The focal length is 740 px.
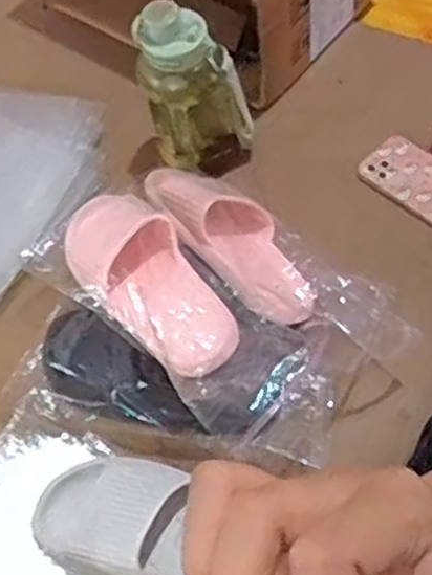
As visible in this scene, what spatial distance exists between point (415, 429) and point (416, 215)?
0.830ft

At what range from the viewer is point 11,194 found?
0.886 metres

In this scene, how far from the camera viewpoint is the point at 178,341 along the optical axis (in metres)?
0.683

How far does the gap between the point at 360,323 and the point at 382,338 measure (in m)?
0.027

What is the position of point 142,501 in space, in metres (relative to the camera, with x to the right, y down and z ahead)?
(-0.066, 0.193, 0.673)

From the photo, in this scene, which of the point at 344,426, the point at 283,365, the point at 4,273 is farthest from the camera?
the point at 4,273

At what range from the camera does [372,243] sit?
2.756ft

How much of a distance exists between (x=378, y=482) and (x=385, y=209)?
2.235 feet

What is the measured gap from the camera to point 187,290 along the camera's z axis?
70.3cm

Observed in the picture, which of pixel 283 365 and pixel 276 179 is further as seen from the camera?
pixel 276 179

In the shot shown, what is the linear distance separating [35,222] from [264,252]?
27.3 cm

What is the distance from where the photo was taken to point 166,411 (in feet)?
2.388

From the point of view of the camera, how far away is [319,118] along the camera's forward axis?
0.929 metres

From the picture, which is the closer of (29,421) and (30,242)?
(29,421)

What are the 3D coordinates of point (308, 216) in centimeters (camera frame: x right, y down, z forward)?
(11.3, -8.6, 89.2)

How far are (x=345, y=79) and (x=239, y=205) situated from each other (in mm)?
290

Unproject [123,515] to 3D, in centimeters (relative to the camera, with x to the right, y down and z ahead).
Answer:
(-8.2, 20.5, 66.8)

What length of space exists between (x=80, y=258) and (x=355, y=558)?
61.7 centimetres

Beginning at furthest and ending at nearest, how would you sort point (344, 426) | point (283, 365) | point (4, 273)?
point (4, 273) > point (344, 426) > point (283, 365)

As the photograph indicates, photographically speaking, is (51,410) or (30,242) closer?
(51,410)

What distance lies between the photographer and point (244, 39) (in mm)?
933

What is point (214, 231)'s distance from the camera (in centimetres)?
76.9

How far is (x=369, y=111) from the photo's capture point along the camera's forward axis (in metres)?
0.942
